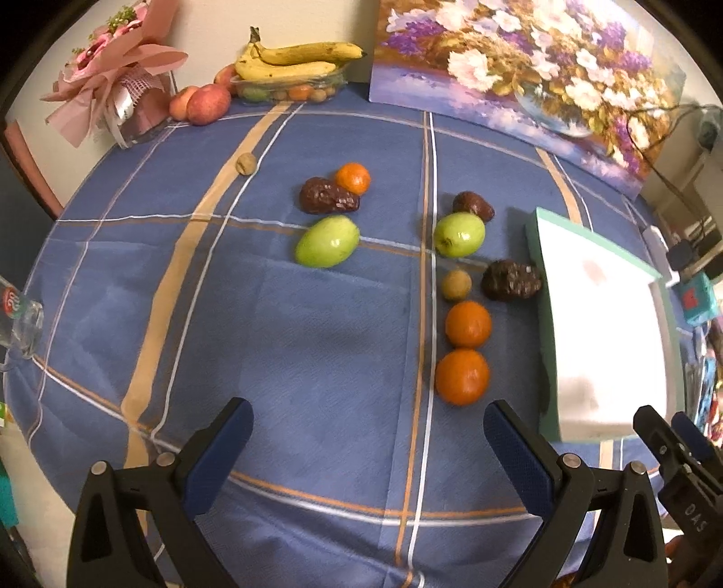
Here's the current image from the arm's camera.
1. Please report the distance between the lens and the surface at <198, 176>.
25.8 cm from the camera.
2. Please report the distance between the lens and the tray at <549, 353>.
18.5 cm from the camera.
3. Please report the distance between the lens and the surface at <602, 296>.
23.6 cm from the camera.
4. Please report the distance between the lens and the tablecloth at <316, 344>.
19.8 cm from the camera.
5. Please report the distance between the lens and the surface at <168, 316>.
19.4 cm from the camera.
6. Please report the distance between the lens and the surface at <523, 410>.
18.8 cm from the camera.
